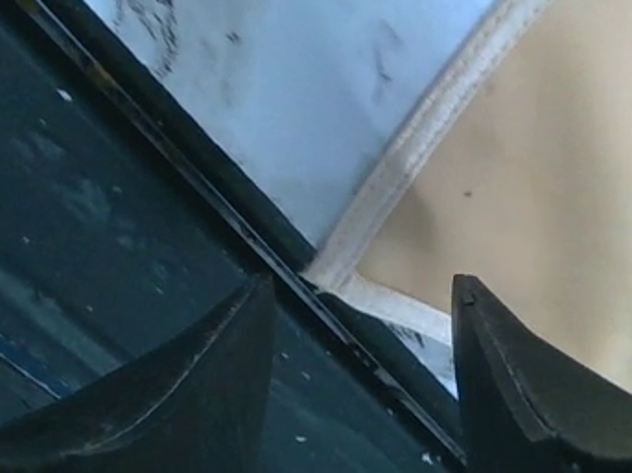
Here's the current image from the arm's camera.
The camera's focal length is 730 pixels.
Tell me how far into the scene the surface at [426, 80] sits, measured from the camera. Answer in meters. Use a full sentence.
From the lens, the surface at [426, 80] is about 0.142 meters away.
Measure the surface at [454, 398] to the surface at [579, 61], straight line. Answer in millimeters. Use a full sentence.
The actual distance between the surface at [454, 398] and the surface at [579, 61] is close to 98 millimeters.
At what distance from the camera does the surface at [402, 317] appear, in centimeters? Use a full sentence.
The surface at [402, 317] lies at roughly 17.7 centimeters from the camera.
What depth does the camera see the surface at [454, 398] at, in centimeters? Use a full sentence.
The camera sees the surface at [454, 398] at a depth of 19.5 centimeters.
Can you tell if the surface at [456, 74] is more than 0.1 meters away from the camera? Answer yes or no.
Yes.
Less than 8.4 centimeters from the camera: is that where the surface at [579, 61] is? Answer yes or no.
No.
